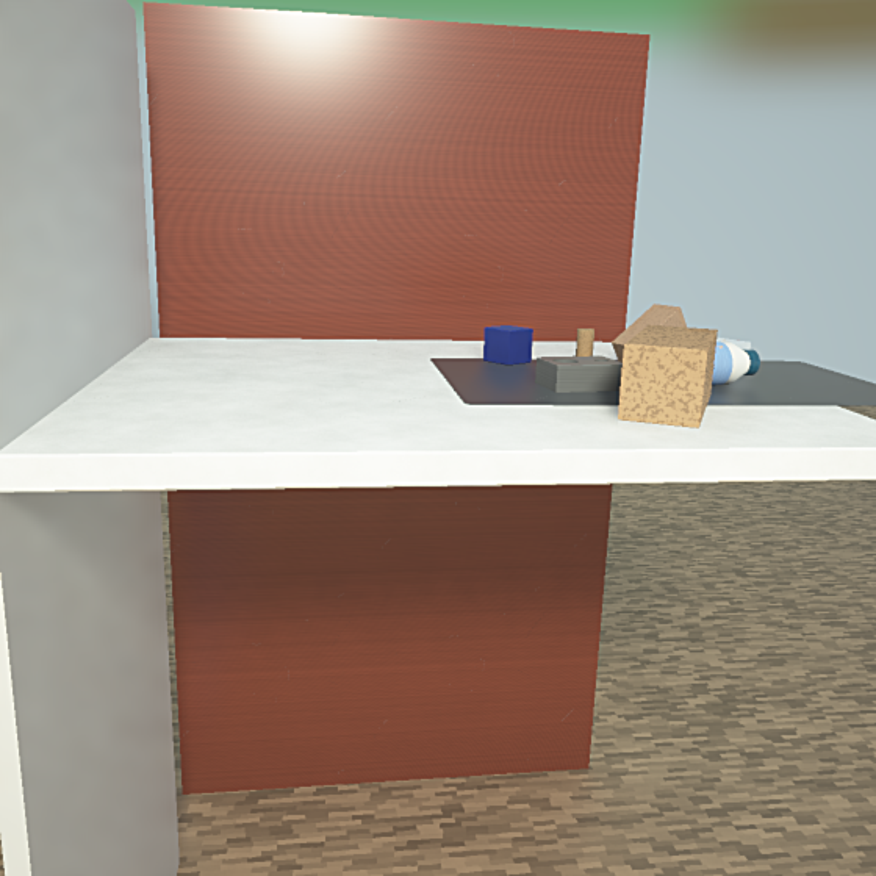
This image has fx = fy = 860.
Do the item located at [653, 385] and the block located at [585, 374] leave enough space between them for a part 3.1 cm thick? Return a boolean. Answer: False
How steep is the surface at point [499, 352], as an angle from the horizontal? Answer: Around 90°
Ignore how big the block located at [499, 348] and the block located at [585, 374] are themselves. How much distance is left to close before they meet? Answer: Around 11.5 cm
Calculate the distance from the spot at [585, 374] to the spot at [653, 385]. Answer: Around 15.0 cm
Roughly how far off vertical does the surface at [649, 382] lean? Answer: Around 0°
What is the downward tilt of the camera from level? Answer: Around 14°
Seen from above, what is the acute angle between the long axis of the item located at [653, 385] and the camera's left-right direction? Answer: Around 70°
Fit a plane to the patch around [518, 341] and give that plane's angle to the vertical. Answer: Around 0°
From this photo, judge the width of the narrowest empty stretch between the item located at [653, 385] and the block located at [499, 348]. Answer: Around 19.0 cm
